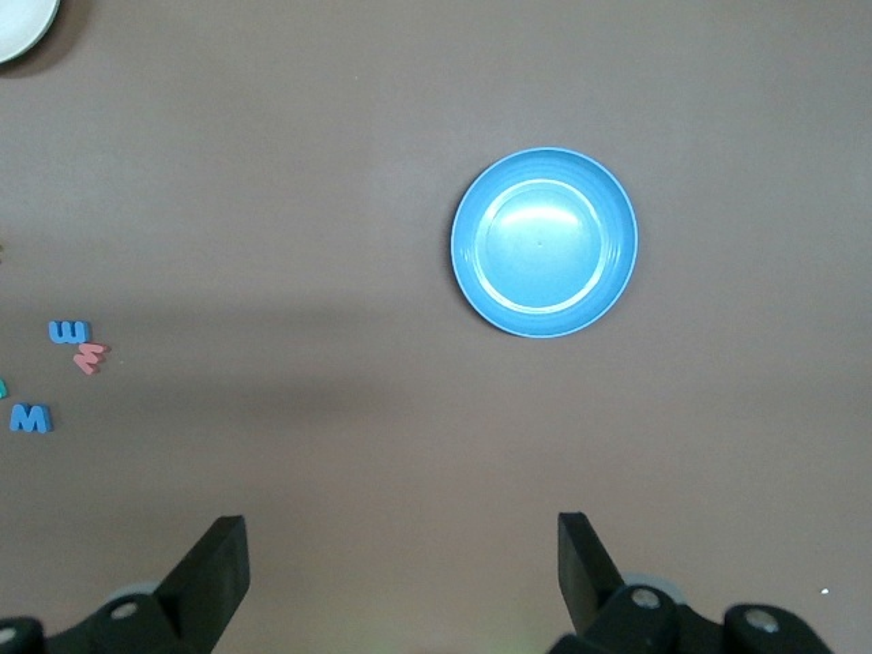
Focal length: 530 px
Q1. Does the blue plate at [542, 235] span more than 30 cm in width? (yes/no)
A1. no

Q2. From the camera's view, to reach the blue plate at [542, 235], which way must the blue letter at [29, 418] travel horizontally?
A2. right

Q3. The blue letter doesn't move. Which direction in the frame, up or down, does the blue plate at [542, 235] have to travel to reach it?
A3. down

